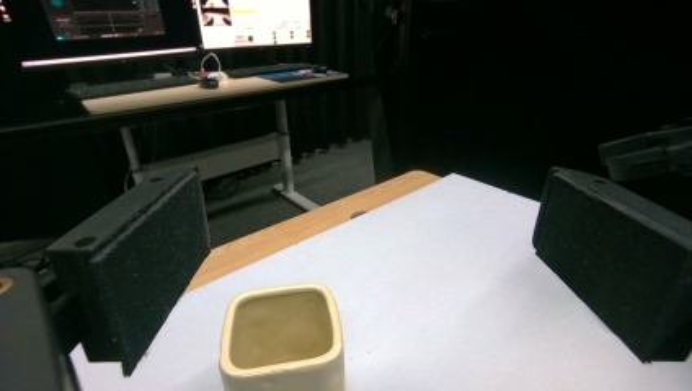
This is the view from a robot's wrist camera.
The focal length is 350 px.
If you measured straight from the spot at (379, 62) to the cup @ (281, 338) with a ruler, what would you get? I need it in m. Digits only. 1.536
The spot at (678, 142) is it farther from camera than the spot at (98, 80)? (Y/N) N
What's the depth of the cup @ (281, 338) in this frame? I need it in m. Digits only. 0.296
